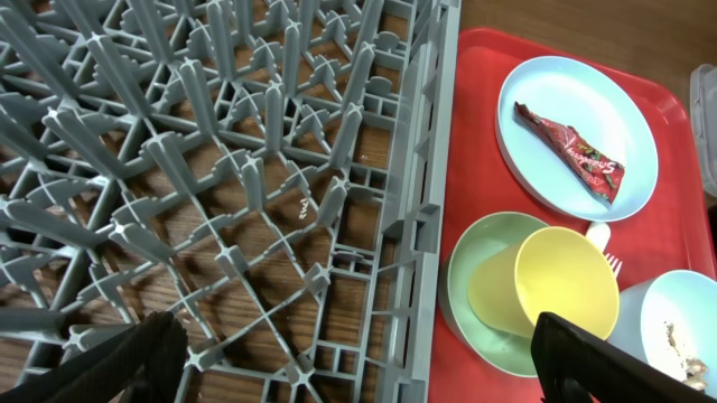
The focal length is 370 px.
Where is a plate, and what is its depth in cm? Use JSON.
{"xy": [566, 91], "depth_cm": 39.6}
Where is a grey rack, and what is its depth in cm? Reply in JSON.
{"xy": [108, 63], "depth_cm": 22.1}
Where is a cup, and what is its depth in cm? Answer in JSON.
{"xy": [549, 274], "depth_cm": 27.2}
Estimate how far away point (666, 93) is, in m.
0.420
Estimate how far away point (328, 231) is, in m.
0.289
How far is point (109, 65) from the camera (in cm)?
22.3
